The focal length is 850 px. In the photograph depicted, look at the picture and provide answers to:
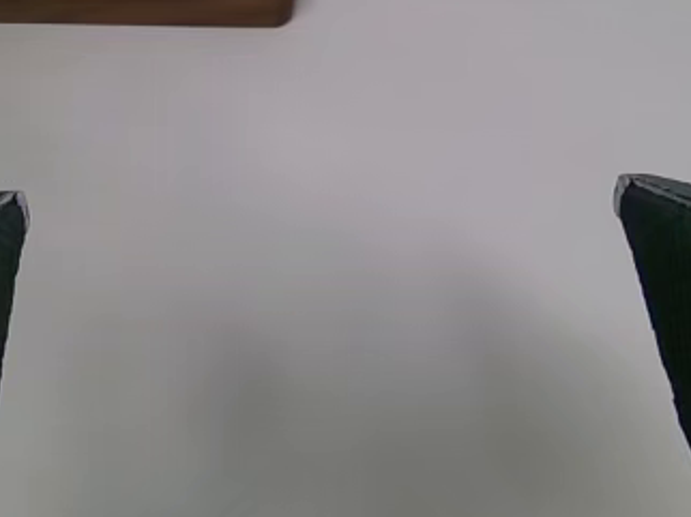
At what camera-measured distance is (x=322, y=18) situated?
0.29m

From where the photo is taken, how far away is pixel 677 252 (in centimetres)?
9.5

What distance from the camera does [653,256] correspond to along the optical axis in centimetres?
10.0

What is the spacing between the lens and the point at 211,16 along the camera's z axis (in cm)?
26.9
